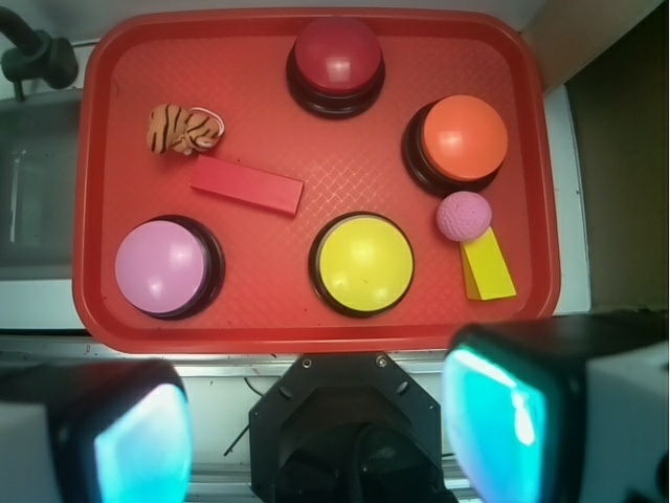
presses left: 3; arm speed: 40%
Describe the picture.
A red tray holds four coloured dome buttons, a small tiger-striped toy, a pink ball, and a red and a yellow block, seen from above a robot gripper.
Tell which is farther away: the ball located at (463, 217) or the point at (207, 62).
the point at (207, 62)
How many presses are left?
3 presses
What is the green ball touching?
The ball is pink; it touches a yellow block.
depth of the point at (40, 115)
I need it in millimeters. A rough figure will do.
306 millimetres
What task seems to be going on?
Possibly pressing buttons or moving objects on a tray.
